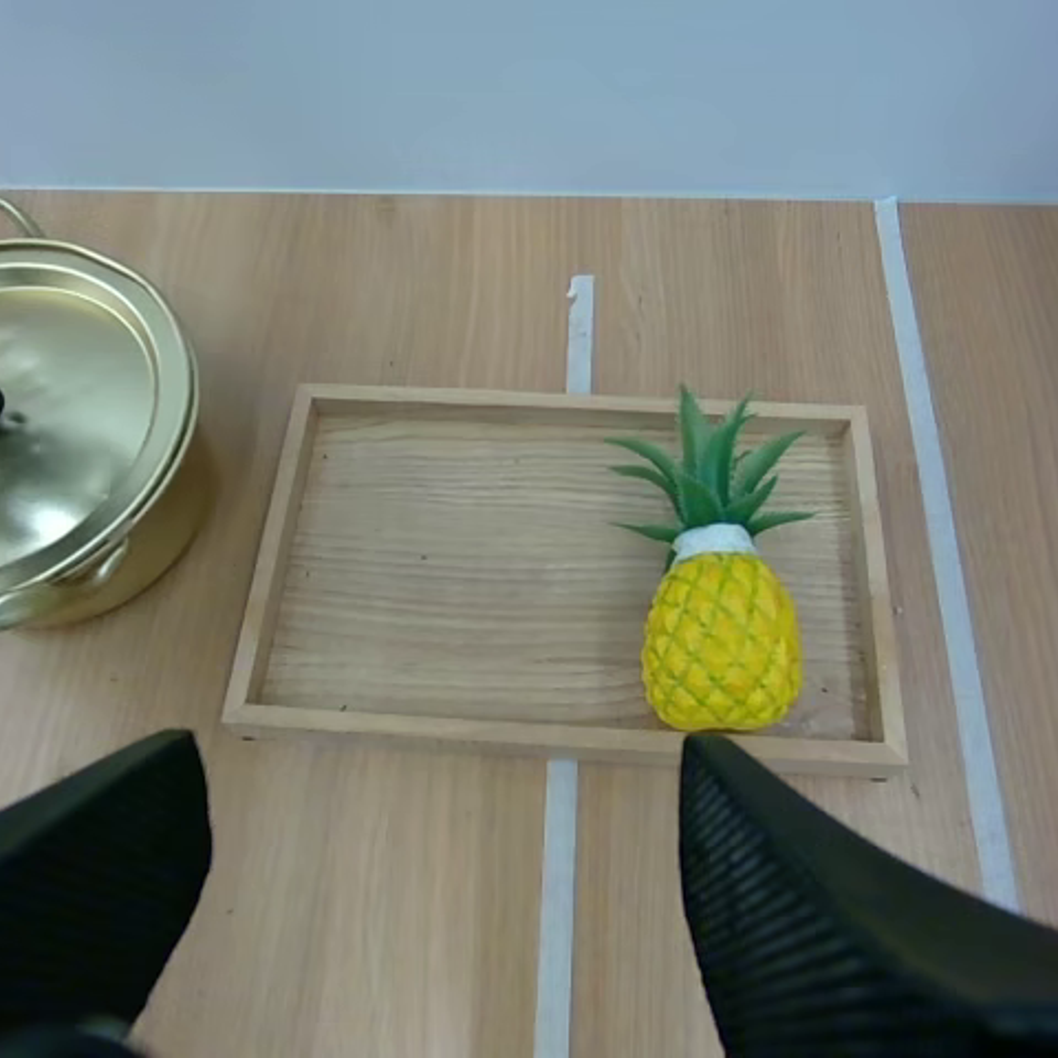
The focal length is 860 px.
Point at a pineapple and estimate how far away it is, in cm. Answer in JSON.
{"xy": [721, 651], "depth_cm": 29.2}
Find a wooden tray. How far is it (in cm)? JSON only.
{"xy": [452, 594], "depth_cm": 36.6}
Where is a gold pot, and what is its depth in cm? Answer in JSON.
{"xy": [36, 523], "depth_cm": 31.6}
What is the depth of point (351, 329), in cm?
44.0
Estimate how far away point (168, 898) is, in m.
0.105
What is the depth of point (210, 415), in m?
0.420
